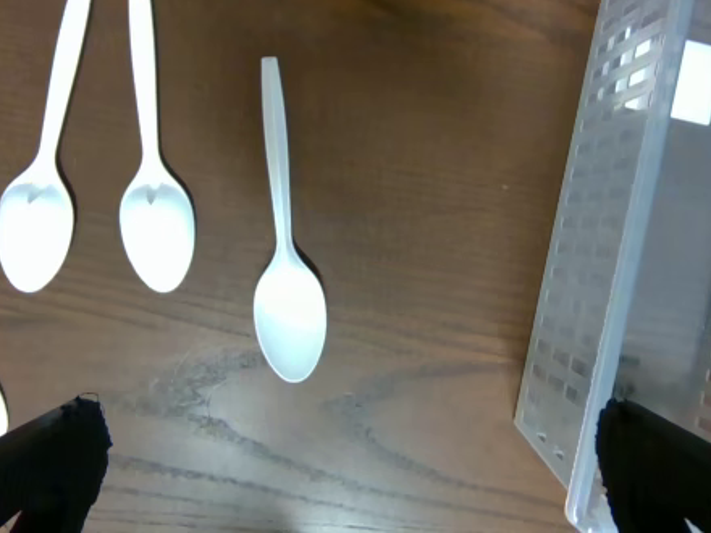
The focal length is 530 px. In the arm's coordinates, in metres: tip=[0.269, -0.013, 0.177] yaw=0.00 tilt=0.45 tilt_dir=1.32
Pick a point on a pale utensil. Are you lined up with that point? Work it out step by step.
Pale utensil: pixel (290, 314)
Spot straight below the gripper: (304, 299)
Offset right in the picture ~ -0.008 m
Offset up in the picture ~ -0.007 m
Picture right, in the arm's axes = (cos(yaw), sin(yaw)) = (cos(0.00), sin(0.00)) = (1.000, 0.000)
Picture up, in the arm's axes = (-sin(yaw), cos(yaw)) = (0.000, 1.000)
Move = offset right * picture right + offset up * picture up = -0.008 * (1.000, 0.000) + (-0.007) * (0.000, 1.000) = (-0.008, -0.007) m
New position = tip + move = (0.269, -0.013) + (-0.008, -0.007) = (0.261, -0.020) m
Distance to move = sqrt((-0.008)**2 + (-0.007)**2) = 0.011 m
Lined up (within 0.02 m)? 0.011 < 0.02, so yes
